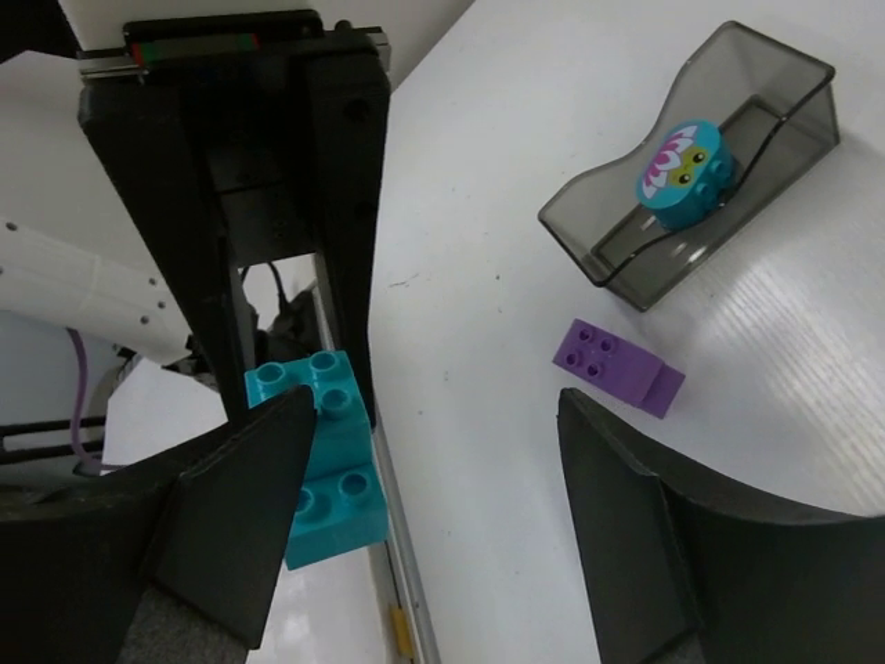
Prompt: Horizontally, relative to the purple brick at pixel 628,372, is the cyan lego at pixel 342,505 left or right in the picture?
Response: left

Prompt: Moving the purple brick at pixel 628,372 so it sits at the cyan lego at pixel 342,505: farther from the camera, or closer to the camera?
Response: closer

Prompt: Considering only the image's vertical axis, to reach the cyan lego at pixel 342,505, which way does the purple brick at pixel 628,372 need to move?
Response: down

